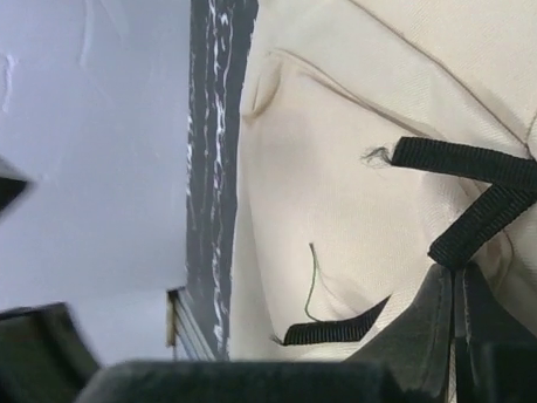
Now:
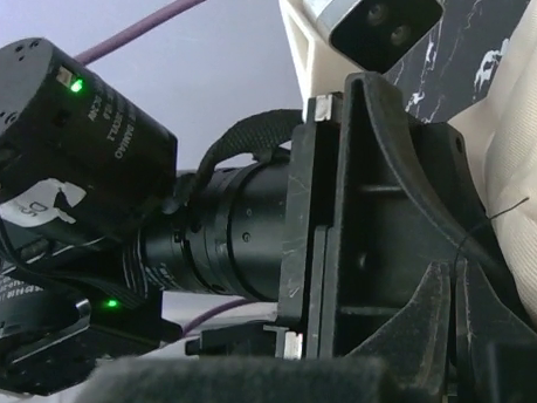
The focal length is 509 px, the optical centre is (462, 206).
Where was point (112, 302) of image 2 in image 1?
out of view
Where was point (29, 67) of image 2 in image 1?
out of view
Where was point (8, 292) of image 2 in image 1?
out of view
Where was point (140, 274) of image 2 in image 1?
out of view
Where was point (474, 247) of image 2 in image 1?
moved
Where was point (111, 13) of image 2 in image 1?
out of view
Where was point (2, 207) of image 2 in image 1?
out of view
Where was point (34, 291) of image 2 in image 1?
out of view
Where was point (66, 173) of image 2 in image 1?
out of view
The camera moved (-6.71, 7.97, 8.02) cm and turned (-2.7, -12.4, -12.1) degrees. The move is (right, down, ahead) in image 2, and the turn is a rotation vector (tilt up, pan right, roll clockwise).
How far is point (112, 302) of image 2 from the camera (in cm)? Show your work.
Same point in image 1: out of view, so can't triangulate
Estimated depth: about 21.3 cm
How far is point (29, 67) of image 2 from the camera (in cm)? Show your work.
Same point in image 1: out of view, so can't triangulate
Estimated depth: about 15.0 cm
